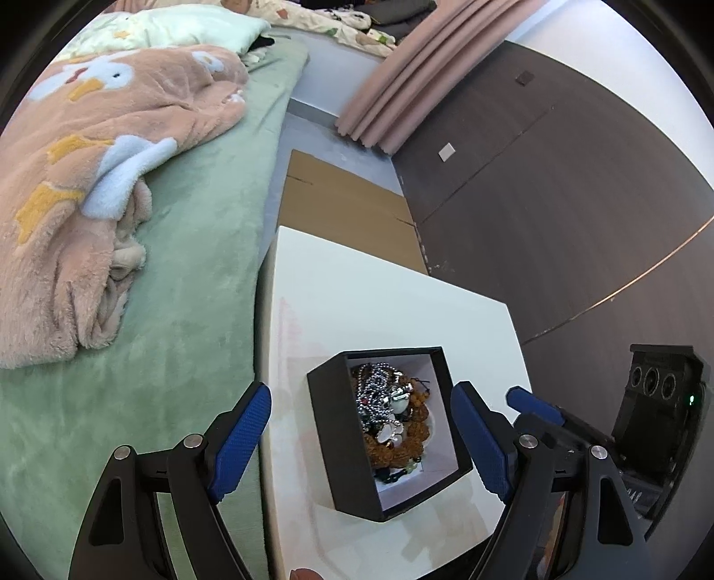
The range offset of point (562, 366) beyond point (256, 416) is 54.2 centimetres.
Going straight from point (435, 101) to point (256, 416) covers 172.9 centimetres.
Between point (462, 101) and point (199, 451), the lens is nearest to point (199, 451).
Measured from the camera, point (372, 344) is 27.3 centimetres away.
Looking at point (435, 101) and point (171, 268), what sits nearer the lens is point (171, 268).
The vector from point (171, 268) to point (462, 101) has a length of 165.3 centimetres.
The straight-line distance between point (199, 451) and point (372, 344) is 21.7 centimetres.
